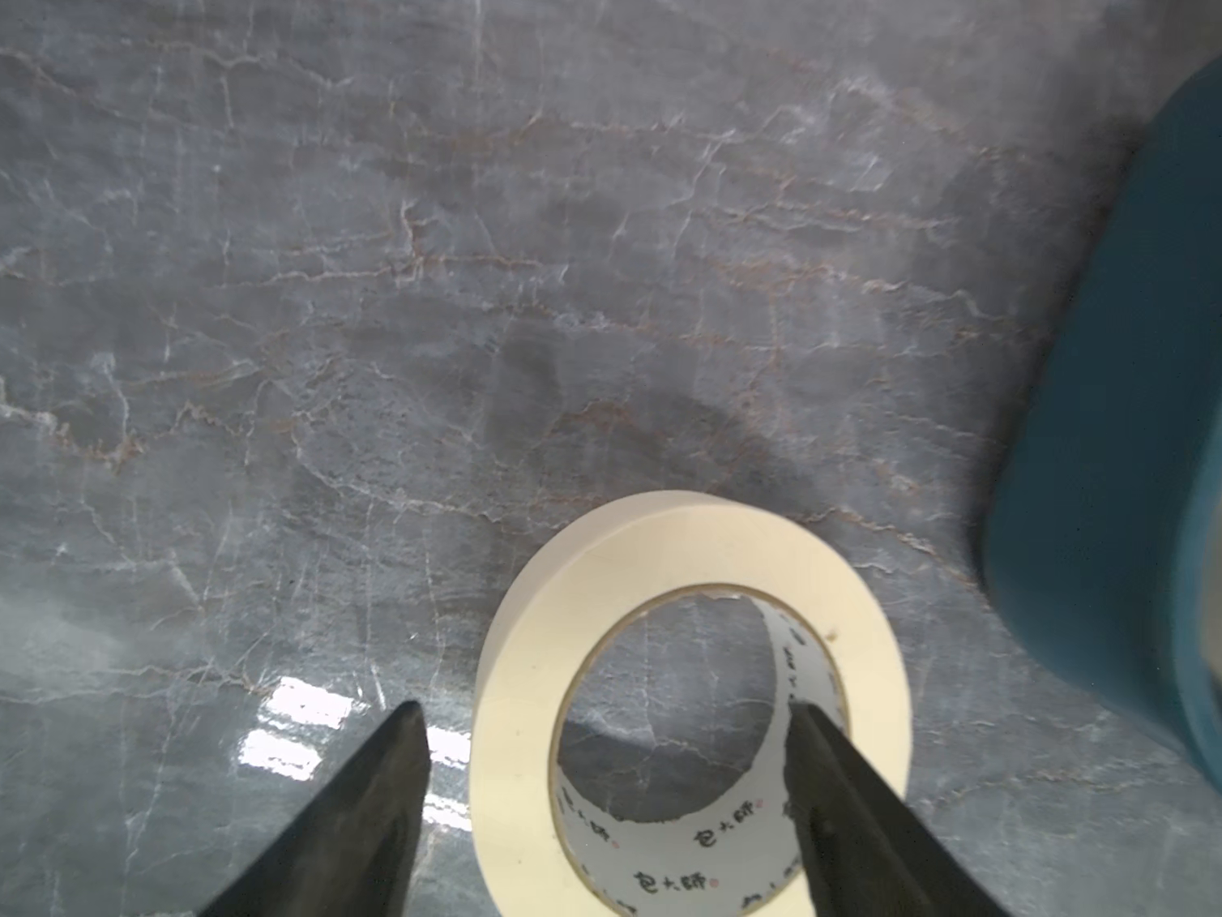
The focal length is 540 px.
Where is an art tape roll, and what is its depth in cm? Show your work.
Position in the image: (568, 861)
Opposite edges: (476, 704), (909, 704)
Span in pixels = 909 − 476 = 433 px
Real span ≈ 11.5 cm
Depth = focal length × real span ÷ span in pixels = 540 × 11.5 ÷ 433 = 14.3 cm
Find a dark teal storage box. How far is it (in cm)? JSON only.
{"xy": [1125, 448], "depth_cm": 14.6}
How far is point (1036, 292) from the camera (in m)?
0.203
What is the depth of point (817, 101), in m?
0.188
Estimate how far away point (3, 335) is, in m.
0.140
